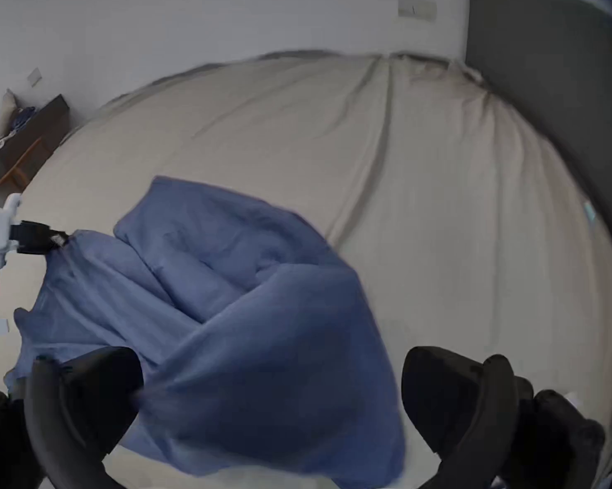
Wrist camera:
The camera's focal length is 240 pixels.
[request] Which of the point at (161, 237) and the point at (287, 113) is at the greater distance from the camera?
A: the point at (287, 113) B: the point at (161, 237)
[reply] A
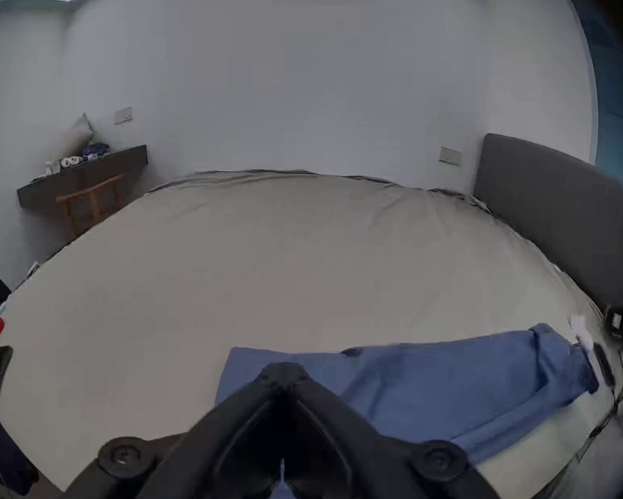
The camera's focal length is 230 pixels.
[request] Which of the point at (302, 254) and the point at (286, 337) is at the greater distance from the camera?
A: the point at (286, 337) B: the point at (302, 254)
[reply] B
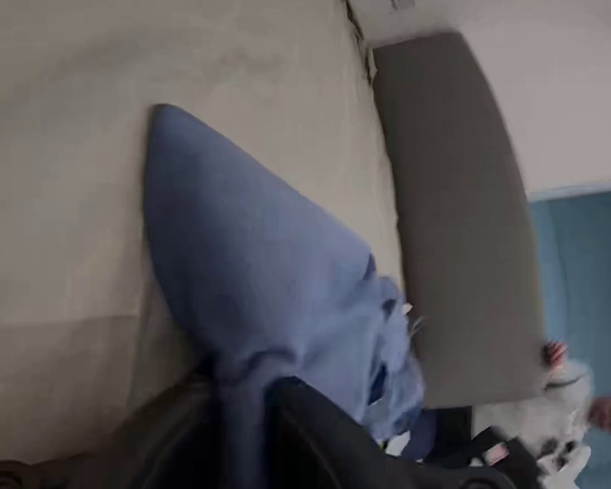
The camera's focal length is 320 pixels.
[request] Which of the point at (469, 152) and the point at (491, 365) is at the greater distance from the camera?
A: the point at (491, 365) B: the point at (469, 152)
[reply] B
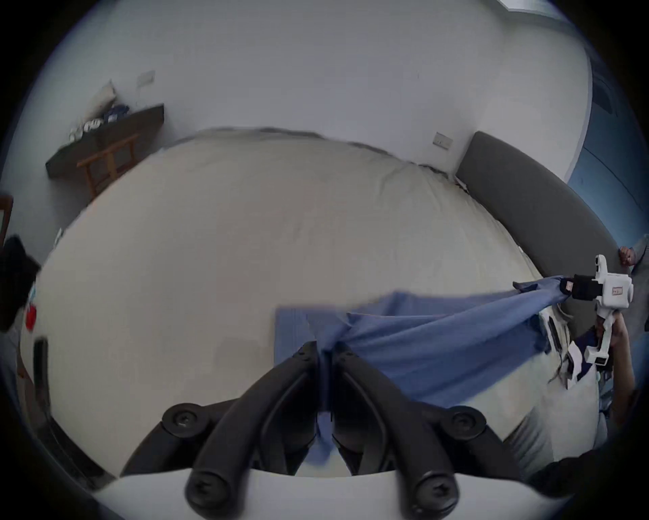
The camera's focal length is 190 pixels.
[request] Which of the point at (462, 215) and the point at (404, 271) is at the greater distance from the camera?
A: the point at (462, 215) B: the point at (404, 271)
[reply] A
